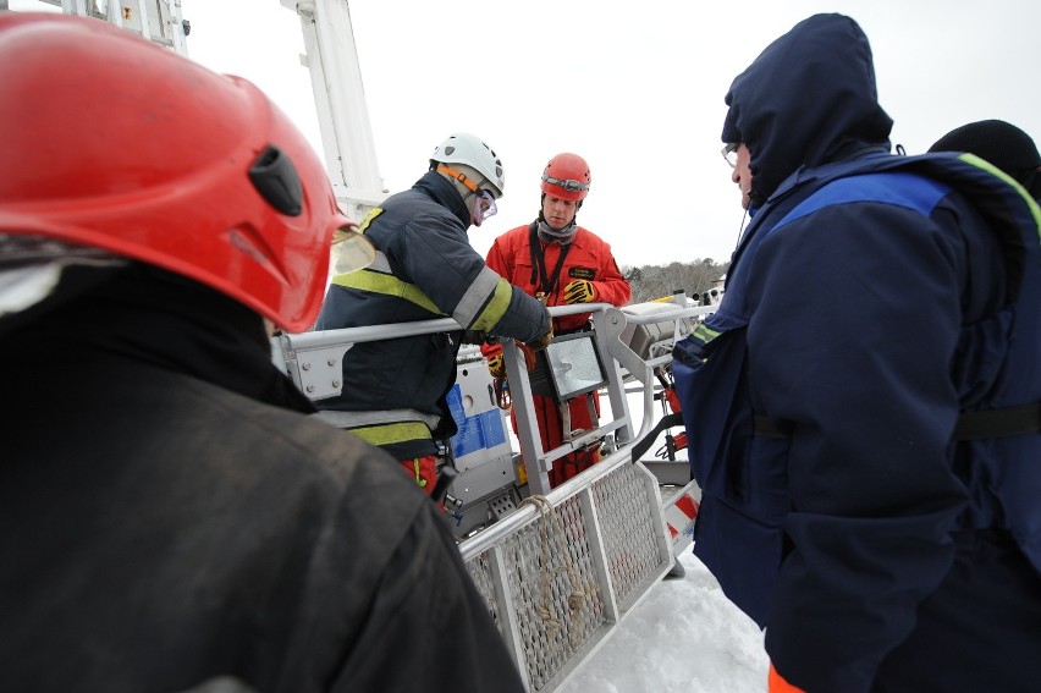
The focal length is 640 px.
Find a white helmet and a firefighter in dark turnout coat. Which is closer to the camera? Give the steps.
White helmet: pixel (472, 158), depth ~ 209.2 cm
Firefighter in dark turnout coat: pixel (424, 292), depth ~ 178.7 cm
Comparison: 178.7 < 209.2
Answer: firefighter in dark turnout coat
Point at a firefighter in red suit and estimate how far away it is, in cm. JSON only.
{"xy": [558, 282], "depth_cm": 311.0}
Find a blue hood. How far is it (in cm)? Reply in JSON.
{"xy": [808, 103], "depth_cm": 113.8}
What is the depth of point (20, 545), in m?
0.602
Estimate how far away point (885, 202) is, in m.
0.968
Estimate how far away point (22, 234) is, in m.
0.690
